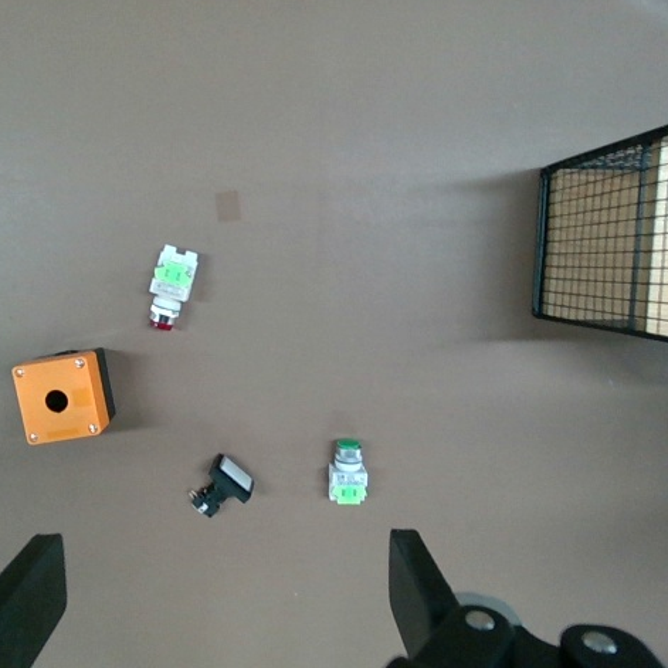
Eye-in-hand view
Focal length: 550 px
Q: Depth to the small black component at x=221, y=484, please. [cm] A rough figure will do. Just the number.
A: 57
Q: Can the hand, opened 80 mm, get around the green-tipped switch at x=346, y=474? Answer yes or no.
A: Yes.
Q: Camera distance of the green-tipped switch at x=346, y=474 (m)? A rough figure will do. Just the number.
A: 0.58
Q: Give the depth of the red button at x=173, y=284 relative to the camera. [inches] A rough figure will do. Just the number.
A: 21
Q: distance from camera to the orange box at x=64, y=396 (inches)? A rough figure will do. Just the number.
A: 21
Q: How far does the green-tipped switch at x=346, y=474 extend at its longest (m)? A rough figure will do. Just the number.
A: 0.07
